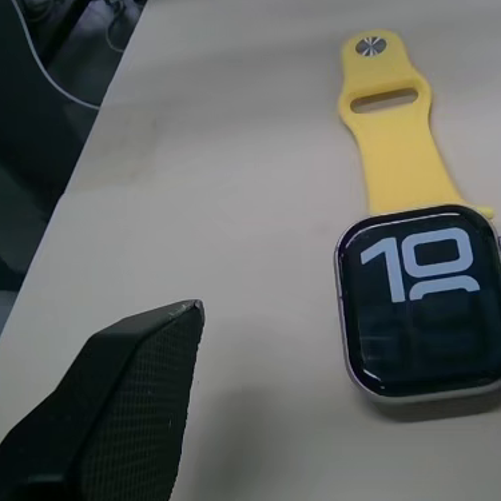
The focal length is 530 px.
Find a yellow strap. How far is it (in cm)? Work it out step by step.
Pixel: (402, 163)
Opposite edges: (355, 136), (427, 114)
Span in pixels = √((427 − 355)² + (136 − 114)²) = 75 px
Real span ≈ 2.1 cm
Distance = focal length × real span / span in pixels = 530 × 2.1 / 75 = 14.8 cm
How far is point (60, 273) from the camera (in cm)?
14.3
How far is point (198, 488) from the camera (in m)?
0.099
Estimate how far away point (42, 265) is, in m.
0.146
